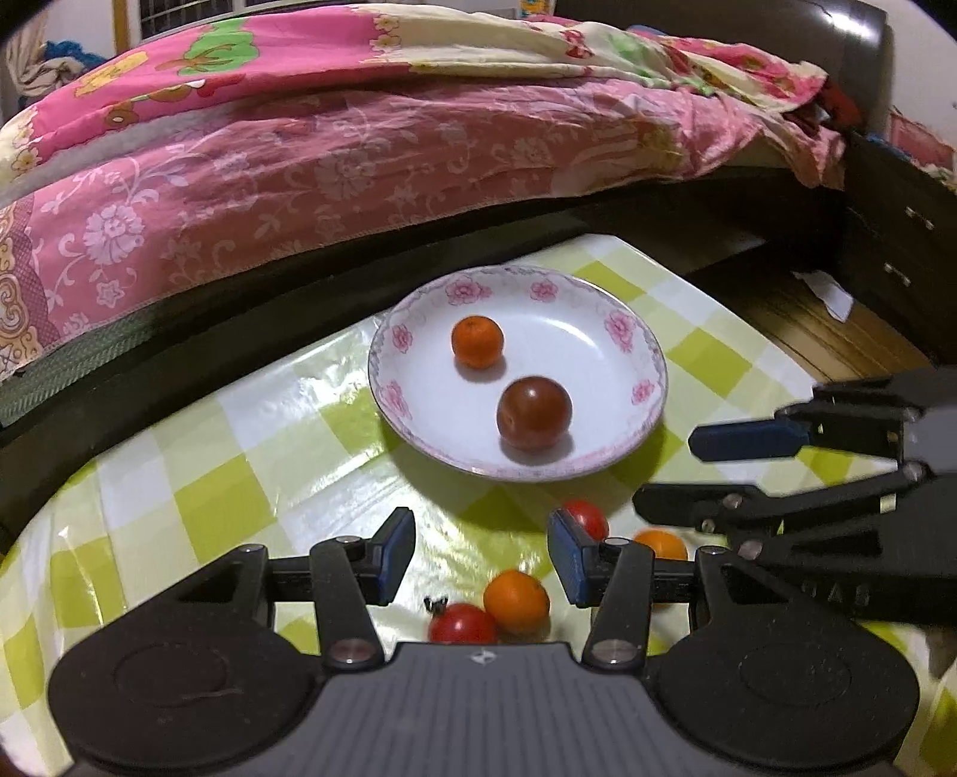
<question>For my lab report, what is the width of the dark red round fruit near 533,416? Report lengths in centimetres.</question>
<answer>roughly 4.0 centimetres</answer>
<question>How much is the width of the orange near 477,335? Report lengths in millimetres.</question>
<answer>Around 33 millimetres across.</answer>
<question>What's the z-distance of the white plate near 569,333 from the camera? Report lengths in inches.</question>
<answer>Close to 12.4 inches.</answer>
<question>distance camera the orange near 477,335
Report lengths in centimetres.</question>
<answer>It's about 27.6 centimetres away.</answer>
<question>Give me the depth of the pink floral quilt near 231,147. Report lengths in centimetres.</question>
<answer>It's 21.7 centimetres away.</answer>
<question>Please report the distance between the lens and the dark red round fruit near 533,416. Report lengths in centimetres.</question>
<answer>The depth is 22.9 centimetres.</answer>
